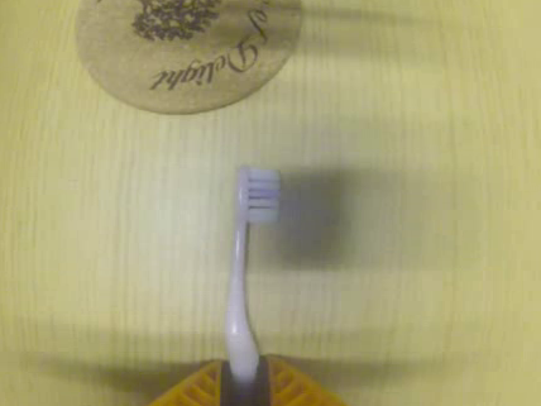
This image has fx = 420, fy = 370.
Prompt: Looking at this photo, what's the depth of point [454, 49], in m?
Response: Maybe 0.145 metres.

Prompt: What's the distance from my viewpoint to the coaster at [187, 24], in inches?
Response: Approximately 5.3 inches.

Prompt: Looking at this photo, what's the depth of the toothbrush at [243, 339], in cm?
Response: It's roughly 13.4 centimetres from the lens.

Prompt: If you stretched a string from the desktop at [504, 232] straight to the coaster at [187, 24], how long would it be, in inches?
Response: It comes to 5.8 inches.

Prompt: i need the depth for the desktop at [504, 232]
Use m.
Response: Depth: 0.144 metres.

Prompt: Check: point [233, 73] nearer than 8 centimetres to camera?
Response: no

